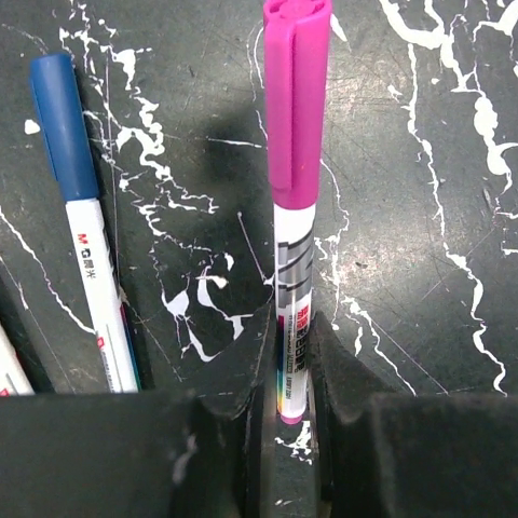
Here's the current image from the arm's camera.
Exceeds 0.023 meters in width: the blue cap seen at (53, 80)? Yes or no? no
